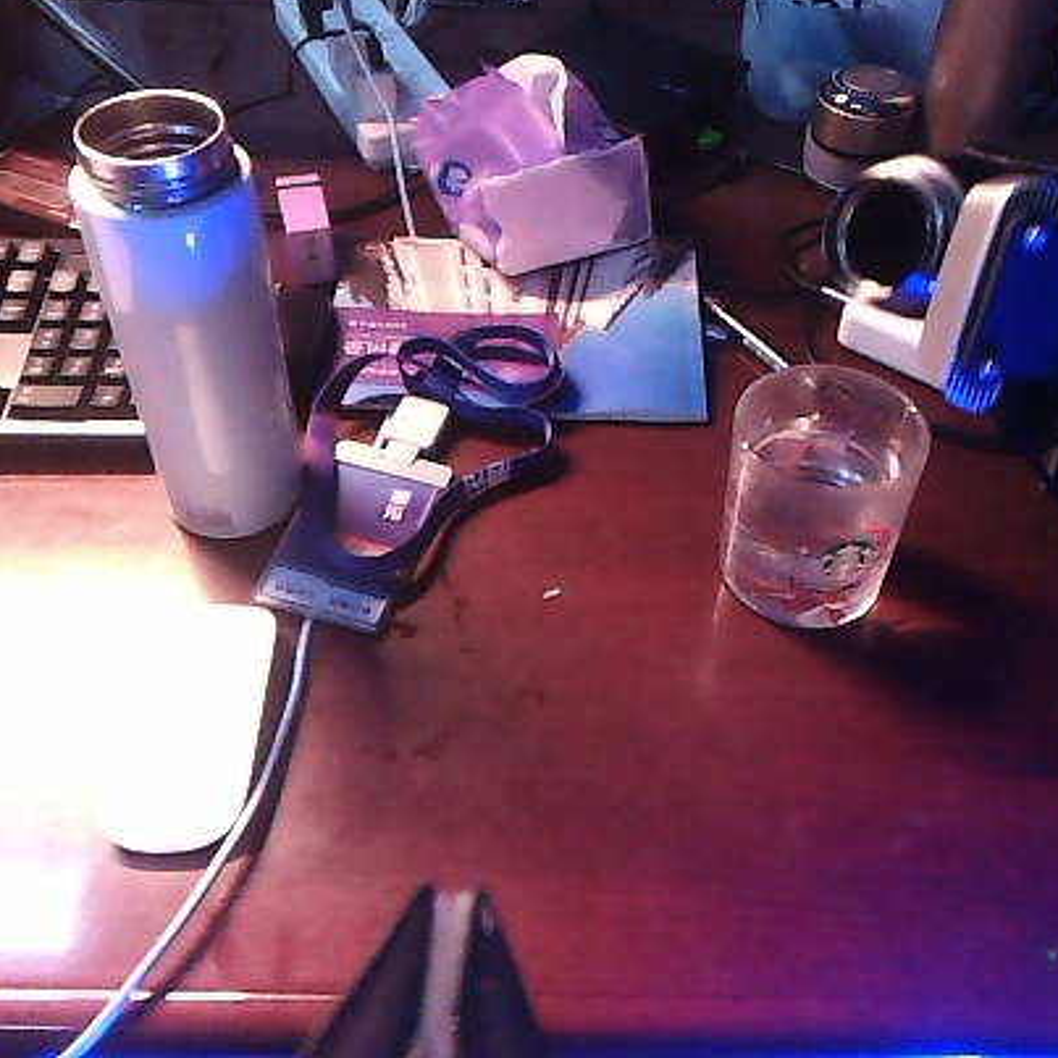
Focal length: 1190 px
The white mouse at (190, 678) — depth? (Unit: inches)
19.5 in
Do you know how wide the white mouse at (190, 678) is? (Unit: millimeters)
67 mm
